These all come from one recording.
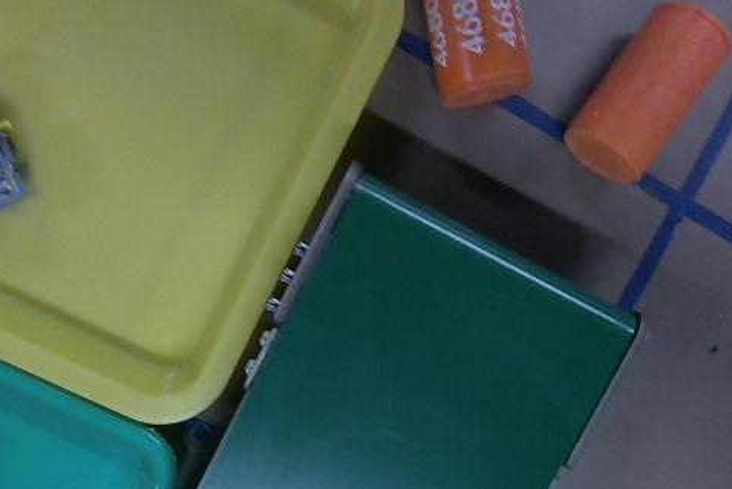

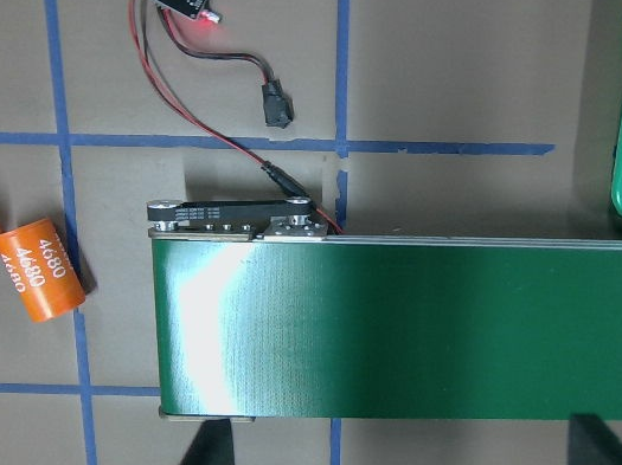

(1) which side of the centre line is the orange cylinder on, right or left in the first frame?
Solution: right
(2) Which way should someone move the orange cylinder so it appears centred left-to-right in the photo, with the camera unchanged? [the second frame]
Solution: right
